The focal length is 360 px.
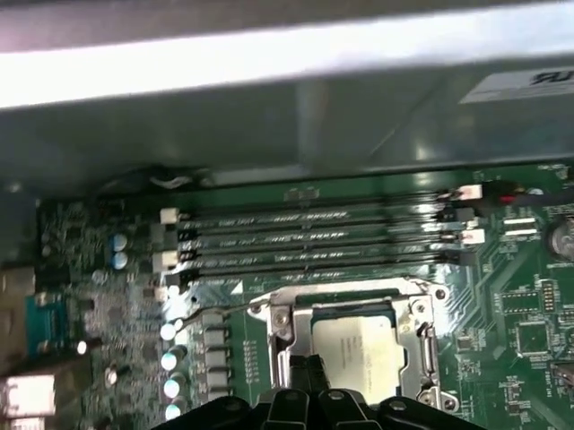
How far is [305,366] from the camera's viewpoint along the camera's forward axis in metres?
0.138

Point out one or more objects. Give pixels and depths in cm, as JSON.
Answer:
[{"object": "thin metal locking lever", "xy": [215, 310], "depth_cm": 17.8}, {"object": "cpu cover", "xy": [286, 324], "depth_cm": 17.8}]

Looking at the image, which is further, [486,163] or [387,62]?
[486,163]

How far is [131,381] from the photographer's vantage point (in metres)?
0.184

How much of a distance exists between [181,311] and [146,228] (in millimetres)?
47

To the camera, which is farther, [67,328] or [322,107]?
[67,328]

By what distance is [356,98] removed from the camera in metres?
0.081

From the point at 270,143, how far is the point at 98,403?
16.6 centimetres

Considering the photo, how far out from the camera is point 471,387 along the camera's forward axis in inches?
7.04

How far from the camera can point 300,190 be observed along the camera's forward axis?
7.19 inches

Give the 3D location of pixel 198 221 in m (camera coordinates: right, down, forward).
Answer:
(-0.045, 0.001, 0.182)

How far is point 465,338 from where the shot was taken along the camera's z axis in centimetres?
17.9

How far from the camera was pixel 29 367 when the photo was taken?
0.543 feet

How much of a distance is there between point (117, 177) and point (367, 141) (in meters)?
0.108

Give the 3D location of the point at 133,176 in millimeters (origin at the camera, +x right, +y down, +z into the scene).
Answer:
(-65, -18, 149)

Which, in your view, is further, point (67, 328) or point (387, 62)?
point (67, 328)

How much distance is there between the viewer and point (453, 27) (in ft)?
0.199
